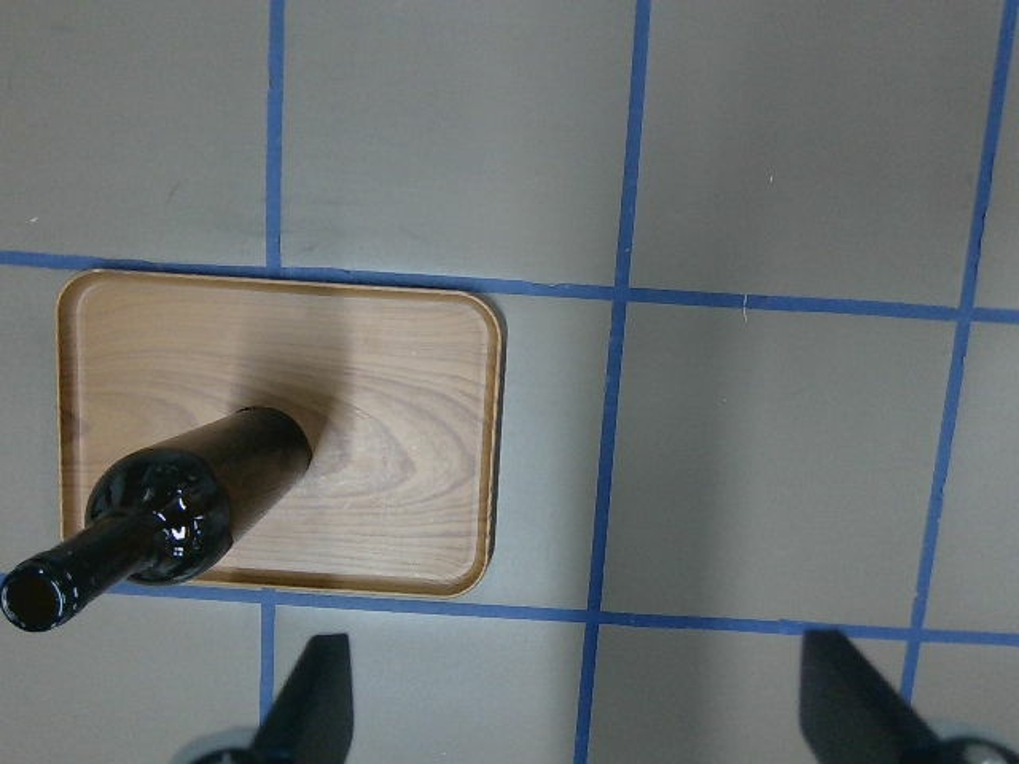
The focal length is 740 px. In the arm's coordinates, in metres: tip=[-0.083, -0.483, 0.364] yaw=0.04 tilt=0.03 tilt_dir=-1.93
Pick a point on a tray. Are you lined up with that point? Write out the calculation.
Tray: pixel (387, 374)
Where the gripper would land: (537, 396)
Error right in the image ≈ -0.105 m
Error up in the image ≈ 0.017 m
Image right, in the arm's axes = (cos(yaw), sin(yaw)) = (cos(0.04), sin(0.04)) = (0.999, 0.040)
Image up, in the arm's axes = (-sin(yaw), cos(yaw)) = (-0.040, 0.999)
Move = error right · image right + error up · image up = -0.105 · (0.999, 0.040) + 0.017 · (-0.040, 0.999) = (-0.106, 0.013) m
Goal = tip + move = (-0.083, -0.483) + (-0.106, 0.013) = (-0.189, -0.470) m
Distance to move = √((-0.106)² + 0.013²) = 0.107 m
Lined up (within 0.02 m)? 0.107 ≥ 0.02, so no
